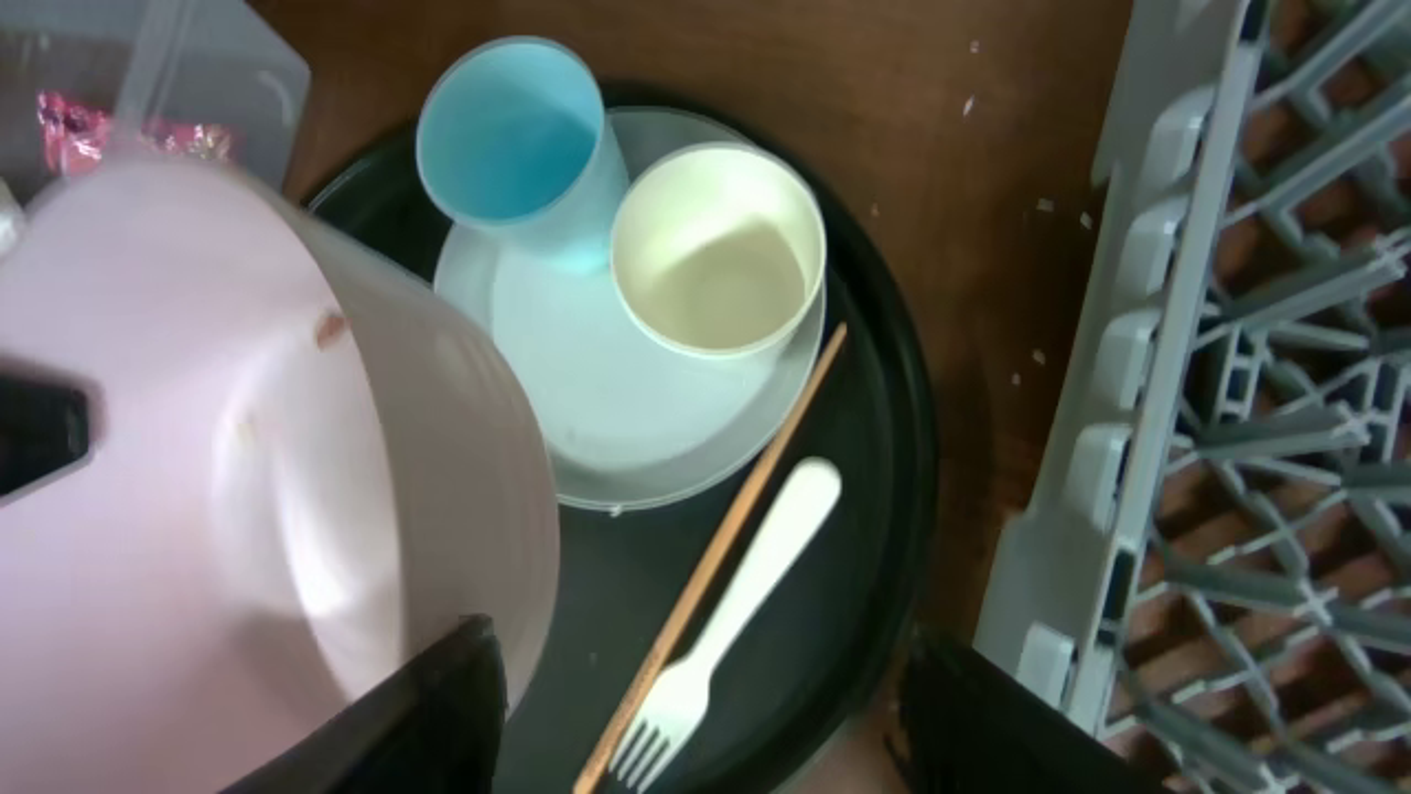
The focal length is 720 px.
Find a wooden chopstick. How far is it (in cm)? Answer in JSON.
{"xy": [746, 497], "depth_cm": 32.0}
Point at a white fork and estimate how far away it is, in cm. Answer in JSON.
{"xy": [669, 717], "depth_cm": 30.8}
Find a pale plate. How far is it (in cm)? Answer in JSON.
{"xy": [658, 417], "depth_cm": 33.6}
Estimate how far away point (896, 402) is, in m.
0.32
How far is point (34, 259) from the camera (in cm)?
11.9
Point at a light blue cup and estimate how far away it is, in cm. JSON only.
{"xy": [521, 168], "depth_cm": 32.5}
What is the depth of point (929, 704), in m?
0.08
